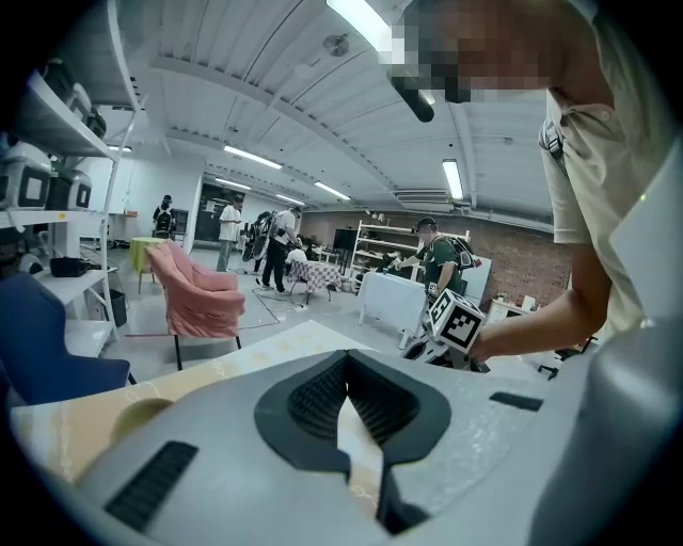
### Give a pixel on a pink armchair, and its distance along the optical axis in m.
<196, 299>, 0.80 metres

